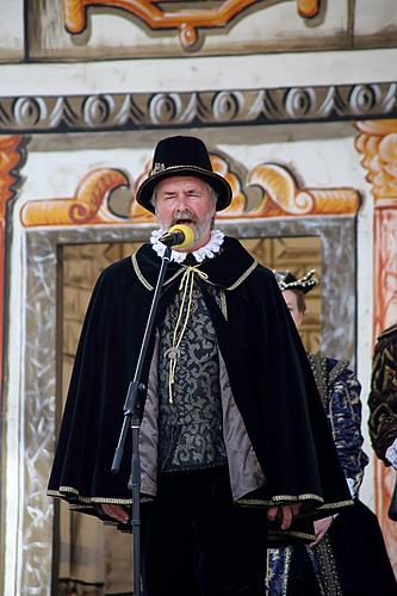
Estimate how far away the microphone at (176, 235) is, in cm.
1073.0
